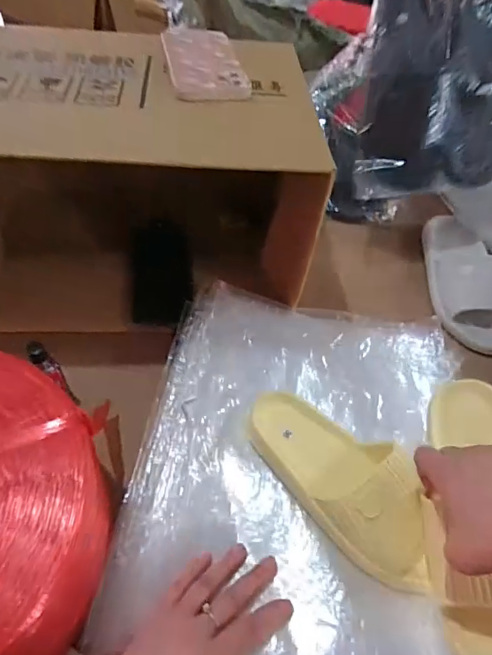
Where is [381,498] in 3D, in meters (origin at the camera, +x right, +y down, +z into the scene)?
(0.122, 0.154, 0.416)

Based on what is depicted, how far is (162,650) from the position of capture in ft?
1.21

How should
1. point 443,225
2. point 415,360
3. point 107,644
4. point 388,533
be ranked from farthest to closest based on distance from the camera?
point 443,225, point 415,360, point 388,533, point 107,644

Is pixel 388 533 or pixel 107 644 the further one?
pixel 388 533

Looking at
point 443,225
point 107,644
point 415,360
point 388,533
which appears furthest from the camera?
point 443,225

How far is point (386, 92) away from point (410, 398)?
393 millimetres

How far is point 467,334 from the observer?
61.4 cm

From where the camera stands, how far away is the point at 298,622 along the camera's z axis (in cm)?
39.2

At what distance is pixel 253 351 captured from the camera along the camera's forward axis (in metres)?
0.55

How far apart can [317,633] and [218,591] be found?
0.09 meters

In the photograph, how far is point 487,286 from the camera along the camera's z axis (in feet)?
2.11

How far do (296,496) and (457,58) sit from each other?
559mm

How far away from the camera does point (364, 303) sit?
2.141ft

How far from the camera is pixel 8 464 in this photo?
0.35 meters

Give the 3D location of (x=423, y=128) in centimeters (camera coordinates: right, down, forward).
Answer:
(23.3, -26.0, 60.5)

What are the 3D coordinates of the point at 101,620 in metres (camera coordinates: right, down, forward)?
(-0.118, 0.240, 0.377)

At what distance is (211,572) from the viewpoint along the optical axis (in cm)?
39.6

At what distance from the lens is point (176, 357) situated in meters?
0.52

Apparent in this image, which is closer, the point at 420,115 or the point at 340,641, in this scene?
the point at 340,641

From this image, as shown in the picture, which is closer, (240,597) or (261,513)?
(240,597)

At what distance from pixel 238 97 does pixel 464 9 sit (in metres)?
0.34

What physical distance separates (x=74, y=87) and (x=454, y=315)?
21.17 inches

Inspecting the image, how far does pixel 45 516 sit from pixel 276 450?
230 mm
